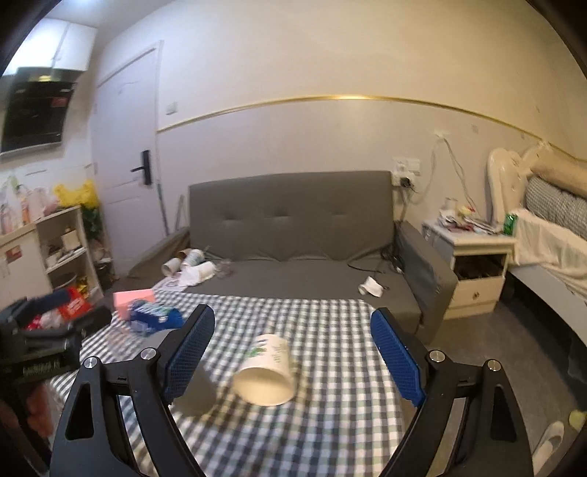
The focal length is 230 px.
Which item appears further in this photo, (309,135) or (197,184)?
(197,184)

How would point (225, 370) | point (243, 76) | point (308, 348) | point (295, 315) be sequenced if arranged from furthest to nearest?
point (243, 76), point (295, 315), point (308, 348), point (225, 370)

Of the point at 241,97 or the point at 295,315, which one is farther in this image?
the point at 241,97

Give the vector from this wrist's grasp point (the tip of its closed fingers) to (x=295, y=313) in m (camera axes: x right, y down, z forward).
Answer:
(0.002, 0.090, 0.287)

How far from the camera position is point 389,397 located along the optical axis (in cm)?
22.1

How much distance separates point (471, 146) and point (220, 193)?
158.3 centimetres

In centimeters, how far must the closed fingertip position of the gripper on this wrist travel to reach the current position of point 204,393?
19.2

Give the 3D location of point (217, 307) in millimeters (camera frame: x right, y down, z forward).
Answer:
(-164, 129, 451)

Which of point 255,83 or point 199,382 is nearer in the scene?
point 199,382

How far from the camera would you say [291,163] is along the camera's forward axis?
120.4 cm

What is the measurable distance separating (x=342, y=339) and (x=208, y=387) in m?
0.221

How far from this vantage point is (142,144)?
127.3 centimetres

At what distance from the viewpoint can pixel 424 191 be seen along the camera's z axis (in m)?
1.134

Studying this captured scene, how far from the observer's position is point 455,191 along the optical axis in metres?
1.096

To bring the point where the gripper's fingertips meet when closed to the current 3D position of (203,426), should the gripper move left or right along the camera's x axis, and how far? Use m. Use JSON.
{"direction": "left", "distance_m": 0.110}

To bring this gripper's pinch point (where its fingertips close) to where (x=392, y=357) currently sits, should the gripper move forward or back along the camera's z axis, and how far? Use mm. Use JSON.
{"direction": "back", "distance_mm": 48}

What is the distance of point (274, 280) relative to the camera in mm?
1003

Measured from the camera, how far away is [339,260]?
1.155 meters

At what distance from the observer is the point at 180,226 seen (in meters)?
1.428

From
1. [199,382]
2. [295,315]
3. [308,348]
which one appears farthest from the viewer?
[295,315]

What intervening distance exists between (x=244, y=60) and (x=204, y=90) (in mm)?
320

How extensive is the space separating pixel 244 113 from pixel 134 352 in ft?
4.214

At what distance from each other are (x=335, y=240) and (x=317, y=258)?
13.2cm

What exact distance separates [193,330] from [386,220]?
1.148 meters

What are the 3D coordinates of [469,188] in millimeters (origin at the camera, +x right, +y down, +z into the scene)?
(1101, -369, 1068)

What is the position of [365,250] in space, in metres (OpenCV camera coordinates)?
(0.373, 0.018, 1.131)

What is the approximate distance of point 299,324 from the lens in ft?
1.271
